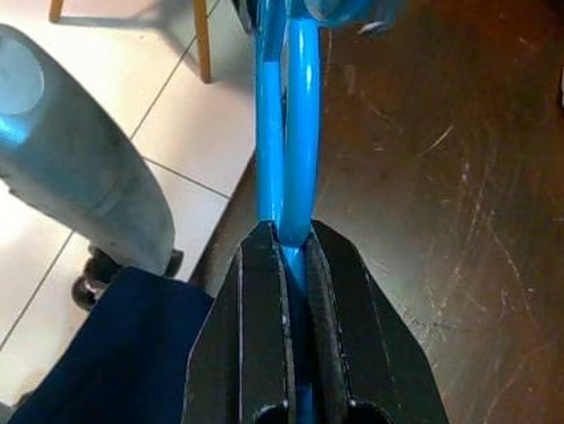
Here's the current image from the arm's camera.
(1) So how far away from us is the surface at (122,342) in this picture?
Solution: Close to 19.3 centimetres.
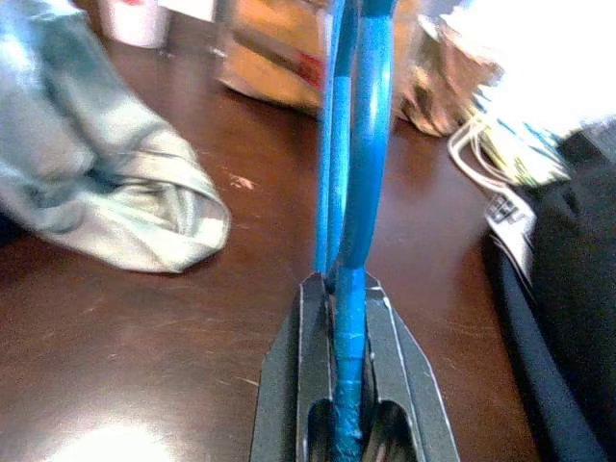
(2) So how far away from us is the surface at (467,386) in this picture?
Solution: Close to 20.4 centimetres.
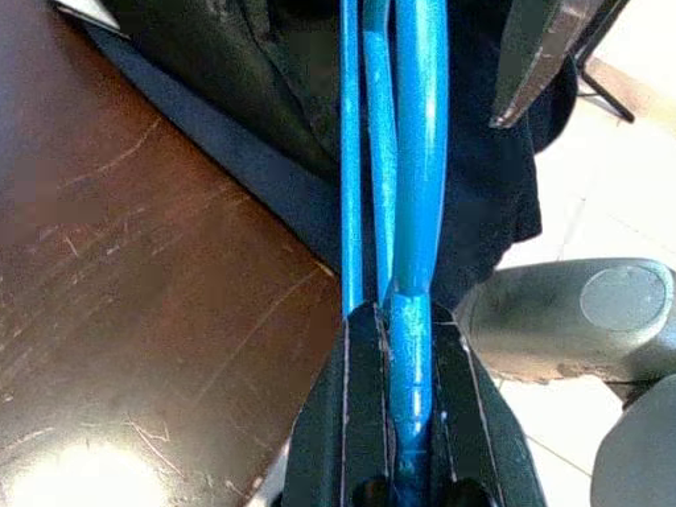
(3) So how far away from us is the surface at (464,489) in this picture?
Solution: Close to 6.6 centimetres.
